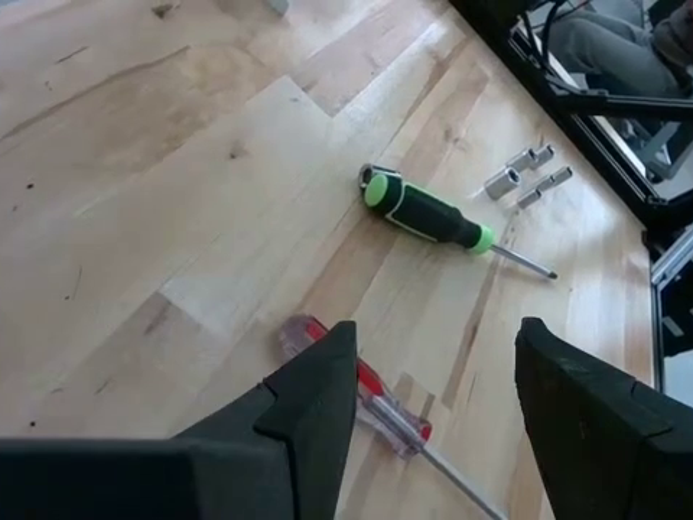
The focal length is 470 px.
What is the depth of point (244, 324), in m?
0.233
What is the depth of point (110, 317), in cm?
19.7
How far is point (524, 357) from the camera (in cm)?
9.5
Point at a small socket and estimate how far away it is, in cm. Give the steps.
Pixel: (501, 182)
Edge pixels: (487, 193), (517, 173)
Span in the image = sqrt((517 - 487)^2 + (193 - 173)^2) = 36 px
Real span ≈ 3.3 cm
Depth = focal length * real span / span in the image = 470 * 3.3 / 36 = 43.1 cm
